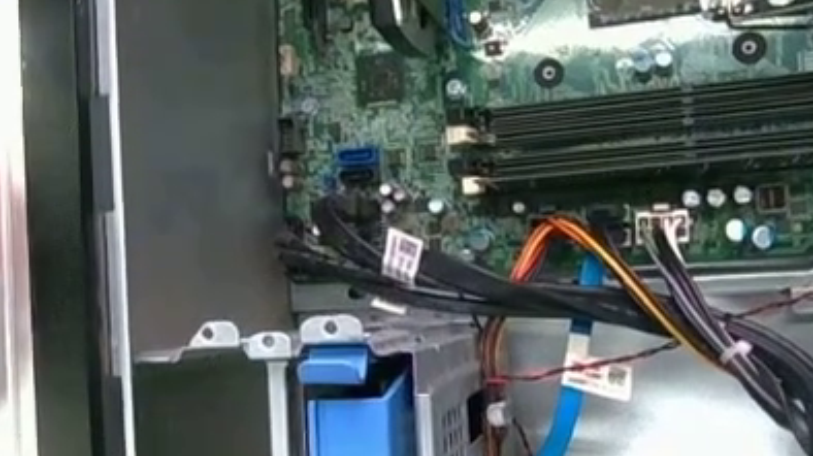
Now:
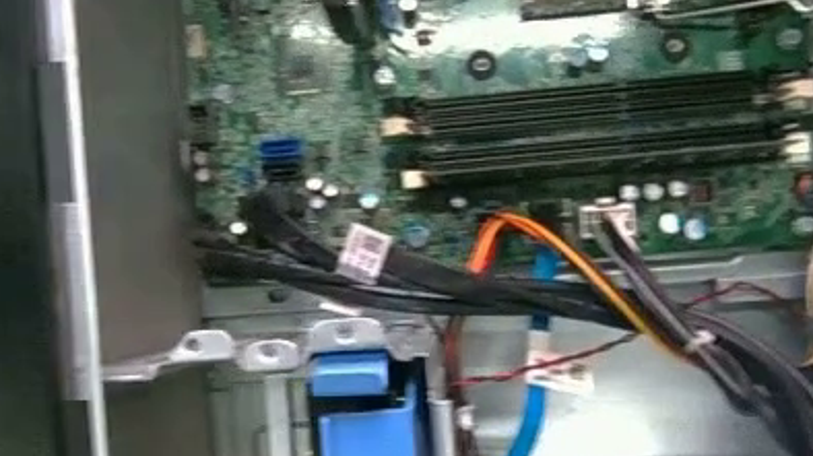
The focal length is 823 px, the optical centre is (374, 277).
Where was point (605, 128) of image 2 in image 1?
[670, 134]
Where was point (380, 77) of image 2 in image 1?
[452, 87]
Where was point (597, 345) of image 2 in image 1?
[637, 351]
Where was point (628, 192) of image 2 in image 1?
[689, 198]
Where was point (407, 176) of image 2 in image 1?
[466, 182]
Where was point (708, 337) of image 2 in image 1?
[744, 347]
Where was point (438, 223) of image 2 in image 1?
[503, 227]
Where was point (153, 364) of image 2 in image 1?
[182, 348]
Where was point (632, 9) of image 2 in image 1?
[704, 11]
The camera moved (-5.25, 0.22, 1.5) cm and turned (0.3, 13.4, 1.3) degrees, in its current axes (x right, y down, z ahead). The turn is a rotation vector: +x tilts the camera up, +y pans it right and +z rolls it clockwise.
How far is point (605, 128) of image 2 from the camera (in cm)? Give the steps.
In image 1: (670, 134)
Lens distortion: small
With the camera's turn undone = (670, 134) rotated by (-0.3, -13.4, -1.3) degrees = (463, 142)
Disparity in x = 463 - 605 = -142 px
Pixels from centre = 463 - 374 = 89 px
Depth = (focal length × move right - pixels from centre × move ahead) / disparity = (823 × (-5.25) - 89 × 1.5) / (-142) = (-4320.75 - 133.5) / (-142) = -4454.25 / (-142) = 31.4 cm
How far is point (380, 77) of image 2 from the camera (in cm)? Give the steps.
In image 1: (452, 87)
Lens distortion: small
With the camera's turn undone = (452, 87) rotated by (-0.3, -13.4, -1.3) degrees = (254, 91)
Disparity in x = 254 - 380 = -126 px
Pixels from centre = 254 - 374 = -120 px
Depth = (focal length × move right - pixels from centre × move ahead) / disparity = (823 × (-5.25) - (-120) × 1.5) / (-126) = (-4320.75 - (-180)) / (-126) = -4140.75 / (-126) = 32.9 cm
